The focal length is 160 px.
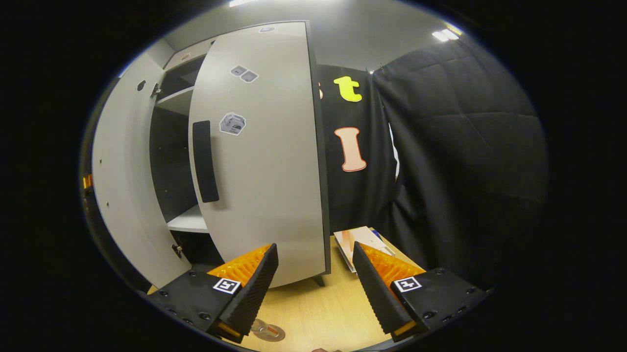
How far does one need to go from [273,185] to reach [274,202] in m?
0.040

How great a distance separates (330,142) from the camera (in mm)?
890

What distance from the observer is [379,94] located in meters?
0.950

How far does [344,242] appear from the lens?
1.934 feet

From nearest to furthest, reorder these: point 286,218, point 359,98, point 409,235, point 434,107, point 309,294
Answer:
point 286,218 < point 309,294 < point 434,107 < point 409,235 < point 359,98

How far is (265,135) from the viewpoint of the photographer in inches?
10.62

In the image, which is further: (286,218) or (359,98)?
(359,98)

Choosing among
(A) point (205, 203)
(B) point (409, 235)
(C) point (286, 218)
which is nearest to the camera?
(A) point (205, 203)

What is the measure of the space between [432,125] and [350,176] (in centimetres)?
59.4

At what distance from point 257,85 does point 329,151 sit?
0.675m

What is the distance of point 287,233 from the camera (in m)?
0.318

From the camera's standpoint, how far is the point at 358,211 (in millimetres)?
963

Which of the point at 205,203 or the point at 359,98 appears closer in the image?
the point at 205,203

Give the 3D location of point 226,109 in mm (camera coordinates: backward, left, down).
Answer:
(-231, 167, -151)

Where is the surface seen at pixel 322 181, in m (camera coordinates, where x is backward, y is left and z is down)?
(-0.326, -0.015, 0.003)

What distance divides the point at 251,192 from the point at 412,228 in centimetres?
96.8

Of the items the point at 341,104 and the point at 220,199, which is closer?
the point at 220,199

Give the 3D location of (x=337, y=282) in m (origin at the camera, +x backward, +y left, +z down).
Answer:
(-0.466, -0.085, 0.444)

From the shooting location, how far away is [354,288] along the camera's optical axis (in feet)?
1.375

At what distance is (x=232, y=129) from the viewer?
244 millimetres

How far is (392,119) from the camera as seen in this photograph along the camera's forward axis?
89.9 cm

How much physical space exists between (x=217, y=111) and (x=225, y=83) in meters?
0.072

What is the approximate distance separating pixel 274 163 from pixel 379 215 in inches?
37.23
